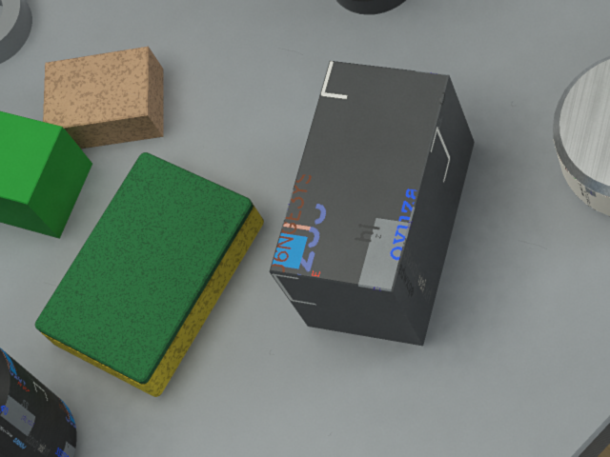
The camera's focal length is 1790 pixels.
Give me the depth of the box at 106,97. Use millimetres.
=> 1006
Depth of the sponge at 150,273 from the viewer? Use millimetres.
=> 955
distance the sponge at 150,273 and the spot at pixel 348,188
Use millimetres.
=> 131
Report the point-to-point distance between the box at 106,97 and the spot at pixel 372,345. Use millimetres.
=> 211
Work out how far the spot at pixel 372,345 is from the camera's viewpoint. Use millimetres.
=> 937
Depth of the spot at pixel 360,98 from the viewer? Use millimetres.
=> 907
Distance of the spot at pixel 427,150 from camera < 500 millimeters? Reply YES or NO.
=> NO
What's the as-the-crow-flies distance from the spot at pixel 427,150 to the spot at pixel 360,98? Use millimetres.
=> 47
